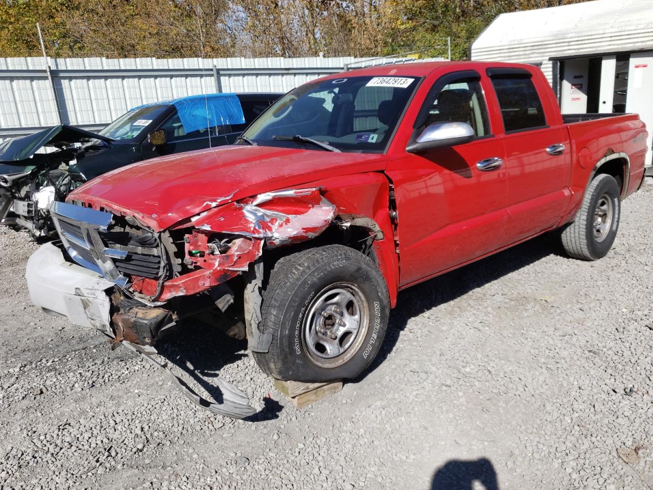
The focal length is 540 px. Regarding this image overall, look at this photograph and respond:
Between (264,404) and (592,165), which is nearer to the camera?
(264,404)

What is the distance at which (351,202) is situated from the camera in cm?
326

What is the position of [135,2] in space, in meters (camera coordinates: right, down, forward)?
(-7.25, -9.19, 20.61)

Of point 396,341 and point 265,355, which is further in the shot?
point 396,341

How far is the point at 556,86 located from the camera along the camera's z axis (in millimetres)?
11062

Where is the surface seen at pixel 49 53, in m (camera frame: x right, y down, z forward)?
(-9.55, -6.63, 18.76)

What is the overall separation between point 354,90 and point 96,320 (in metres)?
2.47

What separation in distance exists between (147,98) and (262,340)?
10153 millimetres

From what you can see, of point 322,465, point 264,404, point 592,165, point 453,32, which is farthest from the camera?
point 453,32

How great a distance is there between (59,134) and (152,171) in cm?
380

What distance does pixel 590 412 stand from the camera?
3171 millimetres

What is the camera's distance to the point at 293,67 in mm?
13234

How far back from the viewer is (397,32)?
21535 mm

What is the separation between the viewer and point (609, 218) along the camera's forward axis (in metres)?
5.72

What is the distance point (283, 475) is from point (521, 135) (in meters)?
3.15

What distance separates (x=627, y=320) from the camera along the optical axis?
4302mm

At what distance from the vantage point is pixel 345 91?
13.9 ft

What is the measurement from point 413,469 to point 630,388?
1577 millimetres

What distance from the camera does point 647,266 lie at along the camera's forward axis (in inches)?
215

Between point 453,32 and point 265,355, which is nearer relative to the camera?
point 265,355

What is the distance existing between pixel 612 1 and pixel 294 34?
38.5 ft

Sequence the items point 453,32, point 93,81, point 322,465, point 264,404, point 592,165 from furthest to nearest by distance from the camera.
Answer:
point 453,32 → point 93,81 → point 592,165 → point 264,404 → point 322,465

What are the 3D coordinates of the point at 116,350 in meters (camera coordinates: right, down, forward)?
(-1.59, 0.80, 4.14)
